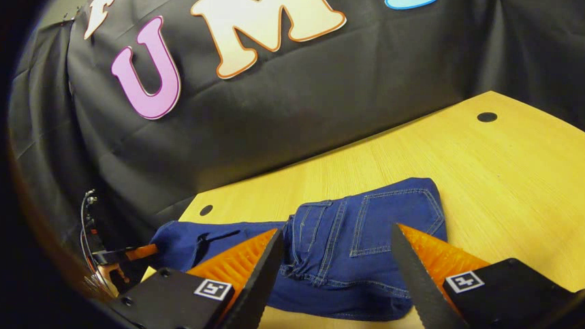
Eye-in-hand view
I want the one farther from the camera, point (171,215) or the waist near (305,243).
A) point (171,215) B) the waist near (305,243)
A) point (171,215)
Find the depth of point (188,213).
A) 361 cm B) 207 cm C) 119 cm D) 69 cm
D) 69 cm
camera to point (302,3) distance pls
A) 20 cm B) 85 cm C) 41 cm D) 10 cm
C) 41 cm
